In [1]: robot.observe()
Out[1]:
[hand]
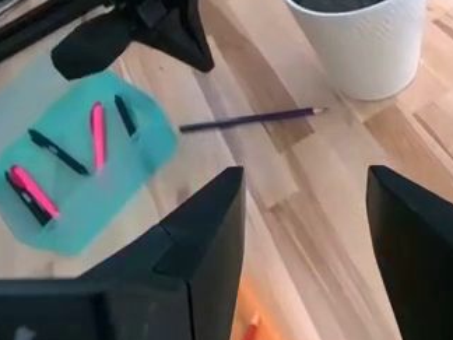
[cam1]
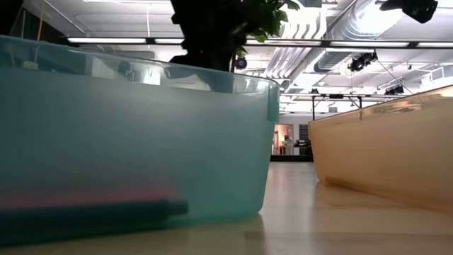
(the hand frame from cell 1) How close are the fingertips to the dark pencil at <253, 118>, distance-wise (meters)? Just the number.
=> 0.401
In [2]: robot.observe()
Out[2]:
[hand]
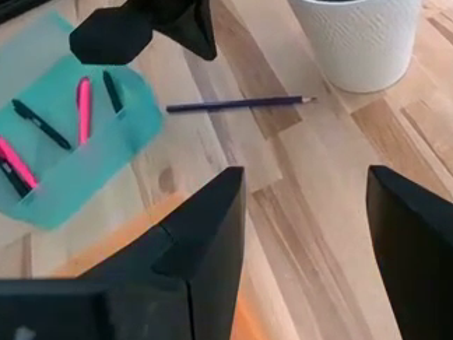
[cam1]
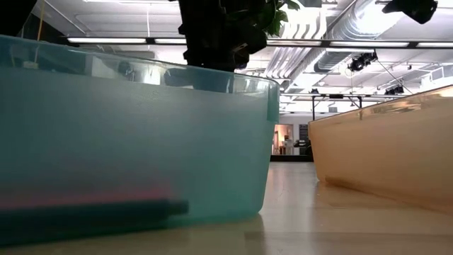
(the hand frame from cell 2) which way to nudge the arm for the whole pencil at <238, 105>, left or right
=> left
